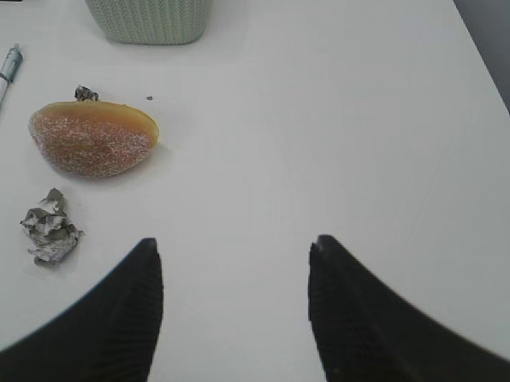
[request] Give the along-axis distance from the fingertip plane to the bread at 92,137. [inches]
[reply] Only counting the approach direction, the bread at 92,137 is forward of the fingertip plane by 9.1 inches.
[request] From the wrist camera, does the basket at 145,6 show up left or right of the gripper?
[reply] The side of the gripper that the basket at 145,6 is on is the left.
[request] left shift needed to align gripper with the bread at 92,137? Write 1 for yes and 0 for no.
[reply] 1
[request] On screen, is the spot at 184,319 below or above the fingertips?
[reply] In the camera image, the spot at 184,319 is below the fingertips.
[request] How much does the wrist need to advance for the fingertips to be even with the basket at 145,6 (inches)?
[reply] Ignoring sideways offset, the basket at 145,6 is ahead of the fingertips along the gripper's axis by 15.2 inches.
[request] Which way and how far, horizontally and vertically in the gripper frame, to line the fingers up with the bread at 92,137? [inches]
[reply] In the end effector's frame, pointing the fingers straight at the bread at 92,137 calls for a shift of 4.5 inches left and 2.1 inches down.
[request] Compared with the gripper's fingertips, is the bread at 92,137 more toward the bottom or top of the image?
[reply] The bread at 92,137 is closer to the top edge than the gripper's fingertips.
